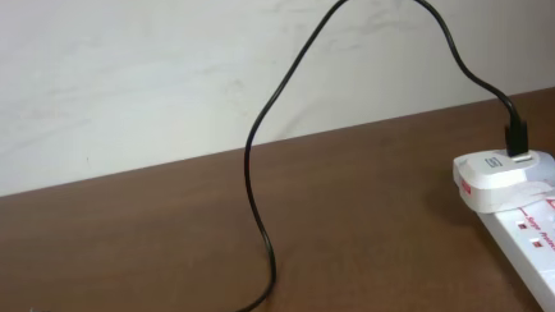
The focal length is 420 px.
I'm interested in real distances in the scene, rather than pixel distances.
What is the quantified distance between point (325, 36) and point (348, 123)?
130 millimetres

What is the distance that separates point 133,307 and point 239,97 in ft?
1.104

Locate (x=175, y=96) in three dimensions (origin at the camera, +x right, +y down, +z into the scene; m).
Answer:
(-0.148, -0.085, 0.604)

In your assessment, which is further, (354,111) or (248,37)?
(354,111)

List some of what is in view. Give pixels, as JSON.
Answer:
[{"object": "cable", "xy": [265, 232]}]

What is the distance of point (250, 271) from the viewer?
37.6cm

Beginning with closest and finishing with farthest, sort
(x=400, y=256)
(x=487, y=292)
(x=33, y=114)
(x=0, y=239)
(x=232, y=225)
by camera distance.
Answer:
(x=487, y=292) → (x=400, y=256) → (x=232, y=225) → (x=0, y=239) → (x=33, y=114)

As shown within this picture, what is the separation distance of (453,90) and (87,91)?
0.523 meters

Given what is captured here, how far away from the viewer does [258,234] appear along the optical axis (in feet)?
1.392

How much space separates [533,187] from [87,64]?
55.6 cm

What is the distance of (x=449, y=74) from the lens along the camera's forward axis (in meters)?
0.590

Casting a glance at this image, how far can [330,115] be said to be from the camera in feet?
2.024

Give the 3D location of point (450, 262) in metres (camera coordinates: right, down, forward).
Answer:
(0.140, 0.087, 0.334)

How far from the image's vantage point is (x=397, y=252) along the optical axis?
1.175 feet

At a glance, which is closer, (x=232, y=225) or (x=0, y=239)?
(x=232, y=225)

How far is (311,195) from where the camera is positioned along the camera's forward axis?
0.474 metres

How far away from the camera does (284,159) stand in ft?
1.875

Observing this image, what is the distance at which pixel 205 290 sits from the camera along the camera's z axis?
1.198 ft
